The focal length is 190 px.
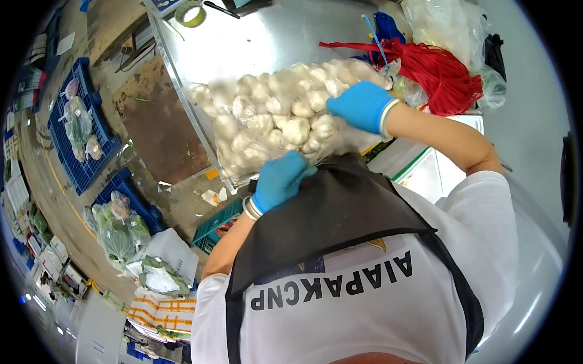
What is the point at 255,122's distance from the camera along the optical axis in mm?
373

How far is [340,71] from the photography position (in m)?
0.38

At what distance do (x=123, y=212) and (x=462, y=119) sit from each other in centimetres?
238.1

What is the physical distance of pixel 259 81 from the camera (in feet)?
1.23

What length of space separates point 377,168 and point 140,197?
1915mm

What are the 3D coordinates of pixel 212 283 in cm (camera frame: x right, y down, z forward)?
(-12.7, 16.6, 25.6)

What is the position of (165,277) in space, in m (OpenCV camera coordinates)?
(-1.035, 0.790, 1.149)

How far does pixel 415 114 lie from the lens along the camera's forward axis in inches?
9.33

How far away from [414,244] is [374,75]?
15.50 inches

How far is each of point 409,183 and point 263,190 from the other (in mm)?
916

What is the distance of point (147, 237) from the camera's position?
1306 millimetres

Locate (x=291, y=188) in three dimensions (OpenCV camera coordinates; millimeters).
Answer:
(1, 10, 305)

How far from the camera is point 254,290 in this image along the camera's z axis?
0.18 m

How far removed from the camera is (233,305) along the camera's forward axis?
0.17 metres

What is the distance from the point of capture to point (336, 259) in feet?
0.59

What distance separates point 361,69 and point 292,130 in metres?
0.23

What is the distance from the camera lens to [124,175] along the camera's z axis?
131.2cm

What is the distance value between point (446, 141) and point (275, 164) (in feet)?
0.98
